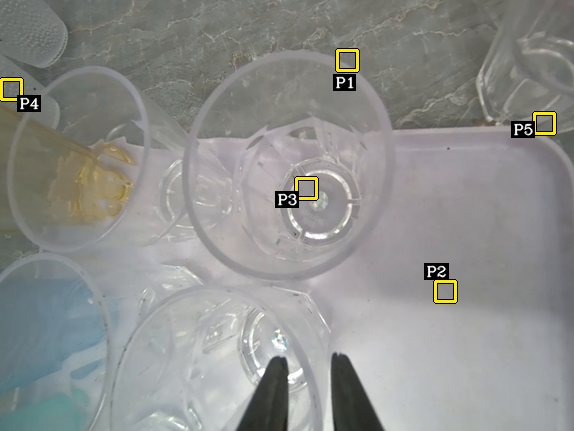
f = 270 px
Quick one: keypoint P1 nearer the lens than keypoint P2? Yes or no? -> No
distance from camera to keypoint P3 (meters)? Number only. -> 0.190
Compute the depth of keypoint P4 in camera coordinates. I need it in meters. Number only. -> 0.241
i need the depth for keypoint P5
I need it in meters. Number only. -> 0.152
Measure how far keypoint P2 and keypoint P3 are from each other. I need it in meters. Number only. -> 0.109
